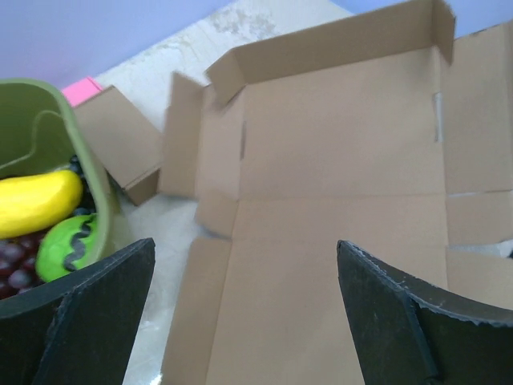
Prompt: In a per-half count of items, which half's total, left or right, does the green ball add to?
Response: left

Prompt: If the arm jogs its gripper a bit to the right in the camera image, does that move it toward or away from the yellow mango?
Response: away from

